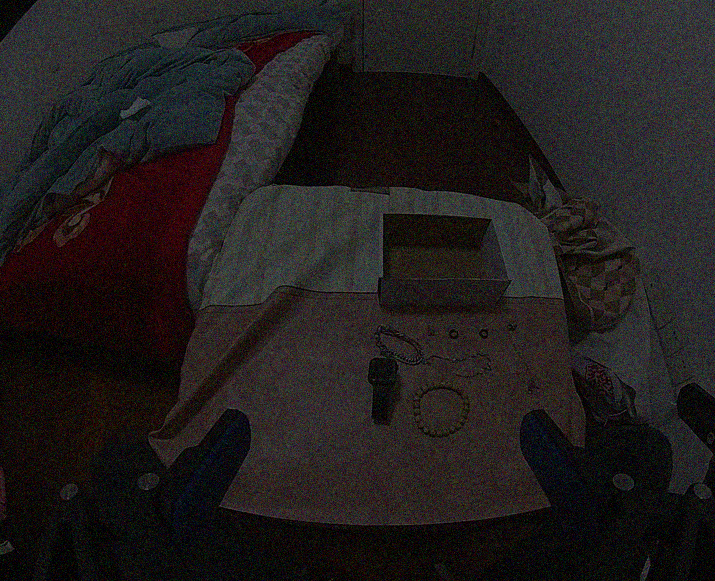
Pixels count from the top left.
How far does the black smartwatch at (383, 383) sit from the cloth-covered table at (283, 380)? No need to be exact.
141 mm
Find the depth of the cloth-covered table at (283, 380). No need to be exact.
424 mm
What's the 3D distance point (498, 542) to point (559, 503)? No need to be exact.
873 mm
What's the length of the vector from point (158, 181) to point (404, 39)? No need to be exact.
2121 mm
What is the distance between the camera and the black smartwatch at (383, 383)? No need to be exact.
371 mm
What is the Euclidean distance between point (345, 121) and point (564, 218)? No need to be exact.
1273 mm
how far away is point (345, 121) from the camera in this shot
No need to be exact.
1623 mm
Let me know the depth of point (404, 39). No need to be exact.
1832 mm
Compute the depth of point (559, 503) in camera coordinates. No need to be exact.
70 mm
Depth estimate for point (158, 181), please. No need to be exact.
601 mm
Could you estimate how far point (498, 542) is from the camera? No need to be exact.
622 mm
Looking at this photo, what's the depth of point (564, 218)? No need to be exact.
798 mm
